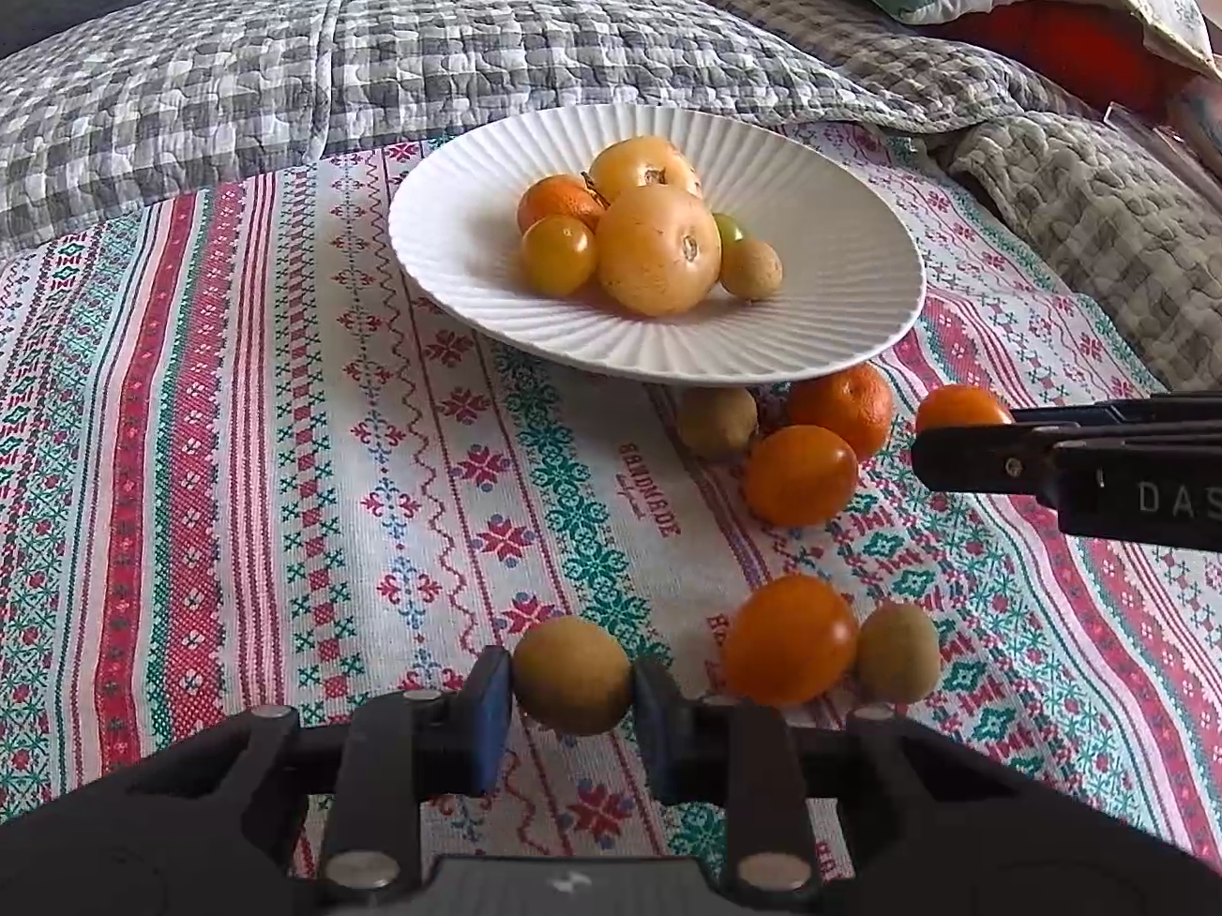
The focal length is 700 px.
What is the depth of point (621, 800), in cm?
16.5
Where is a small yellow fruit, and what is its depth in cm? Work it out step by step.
Pixel: (718, 421)
Edges: (676, 423), (757, 423)
Span in the image = 757 − 676 = 81 px
True span ≈ 2.7 cm
Distance from the camera = focal length × true span ÷ span in the image = 700 × 2.7 ÷ 81 = 23.3 cm
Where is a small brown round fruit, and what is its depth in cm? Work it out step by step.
Pixel: (572, 675)
Edges: (572, 616), (572, 734)
Span in the image = 734 − 616 = 118 px
True span ≈ 2.5 cm
Distance from the camera = focal length × true span ÷ span in the image = 700 × 2.5 ÷ 118 = 14.8 cm
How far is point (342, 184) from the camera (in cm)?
32.7
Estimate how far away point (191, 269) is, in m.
0.289
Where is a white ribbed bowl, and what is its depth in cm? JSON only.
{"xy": [849, 298], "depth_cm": 24.5}
